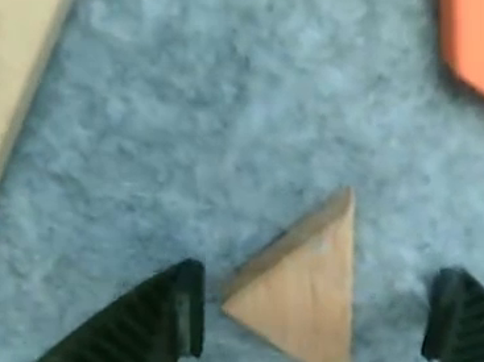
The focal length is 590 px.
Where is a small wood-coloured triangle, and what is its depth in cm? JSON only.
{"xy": [303, 296], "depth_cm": 10.7}
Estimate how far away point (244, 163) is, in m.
0.105
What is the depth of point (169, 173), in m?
0.107
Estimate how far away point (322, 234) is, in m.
0.100
